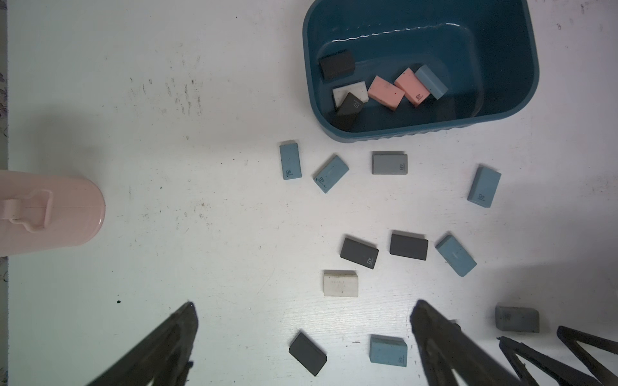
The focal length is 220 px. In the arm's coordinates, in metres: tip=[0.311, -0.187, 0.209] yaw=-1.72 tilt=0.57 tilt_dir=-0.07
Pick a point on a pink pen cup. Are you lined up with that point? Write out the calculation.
Pink pen cup: at (50, 214)
Going straight down, the gripper lands at: (313, 245)
Gap right in the picture ≈ -0.293 m
Gap up in the picture ≈ 0.040 m
Picture right, in the arm's axes = (cos(yaw), sin(yaw)) = (cos(-1.72), sin(-1.72)) = (-0.149, -0.989)
Picture up, in the arm's axes = (-sin(yaw), cos(yaw)) = (0.989, -0.149)
Move = gap right × picture right + gap up × picture up = -0.293 × (-0.149, -0.989) + 0.040 × (0.989, -0.149) = (0.083, 0.284) m
Target = tip + move = (0.311, -0.187) + (0.083, 0.284) = (0.394, 0.097) m
Length of the move = √(0.083² + 0.284²) = 0.296 m
Lined up (within 0.02 m)? 0.296 ≥ 0.02, so no
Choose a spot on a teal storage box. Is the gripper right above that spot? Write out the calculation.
Teal storage box: at (501, 50)
Going straight down, the gripper lands at: (313, 245)
Gap right in the picture ≈ 0.229 m
Gap up in the picture ≈ 0.224 m
Picture right, in the arm's axes = (cos(yaw), sin(yaw)) = (cos(-1.72), sin(-1.72)) = (-0.149, -0.989)
Picture up, in the arm's axes = (-sin(yaw), cos(yaw)) = (0.989, -0.149)
Move = gap right × picture right + gap up × picture up = 0.229 × (-0.149, -0.989) + 0.224 × (0.989, -0.149) = (0.187, -0.260) m
Target = tip + move = (0.311, -0.187) + (0.187, -0.260) = (0.498, -0.447) m
Length of the move = √(0.187² + (-0.260)²) = 0.320 m
Lined up (within 0.02 m)? 0.320 ≥ 0.02, so no
